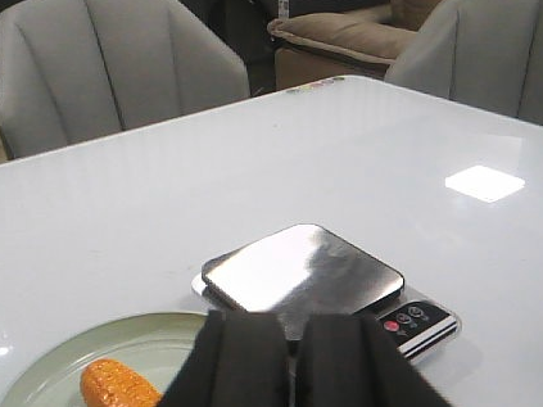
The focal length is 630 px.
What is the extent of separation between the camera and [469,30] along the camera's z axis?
46.41 inches

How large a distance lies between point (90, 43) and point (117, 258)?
713 mm

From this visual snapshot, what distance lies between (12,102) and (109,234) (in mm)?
499

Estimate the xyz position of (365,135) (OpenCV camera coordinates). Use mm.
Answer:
(139, -101, 932)

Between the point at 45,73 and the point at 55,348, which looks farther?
the point at 45,73

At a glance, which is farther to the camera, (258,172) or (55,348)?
(258,172)

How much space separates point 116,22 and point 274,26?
2.929 feet

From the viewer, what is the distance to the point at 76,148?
0.92 m

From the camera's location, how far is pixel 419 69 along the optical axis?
45.44 inches

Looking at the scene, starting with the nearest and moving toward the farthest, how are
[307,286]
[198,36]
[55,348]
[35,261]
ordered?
1. [55,348]
2. [307,286]
3. [35,261]
4. [198,36]

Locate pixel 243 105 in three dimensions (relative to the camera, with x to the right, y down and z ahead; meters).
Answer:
(-0.047, -0.164, 1.063)

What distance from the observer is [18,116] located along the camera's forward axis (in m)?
1.08

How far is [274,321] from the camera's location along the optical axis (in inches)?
4.28

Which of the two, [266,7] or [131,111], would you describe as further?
[266,7]

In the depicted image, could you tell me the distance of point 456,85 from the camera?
1.20 metres

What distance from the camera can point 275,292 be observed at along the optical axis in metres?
0.52

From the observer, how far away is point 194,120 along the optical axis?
3.323 feet

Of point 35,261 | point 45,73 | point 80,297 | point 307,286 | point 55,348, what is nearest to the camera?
point 55,348

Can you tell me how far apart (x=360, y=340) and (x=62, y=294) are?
21.23 inches

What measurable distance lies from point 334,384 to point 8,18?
3.984ft

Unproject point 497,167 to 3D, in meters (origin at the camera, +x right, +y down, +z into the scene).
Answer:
(0.296, -0.047, 0.818)

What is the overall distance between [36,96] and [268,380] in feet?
3.73

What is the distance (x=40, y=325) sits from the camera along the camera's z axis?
21.96 inches
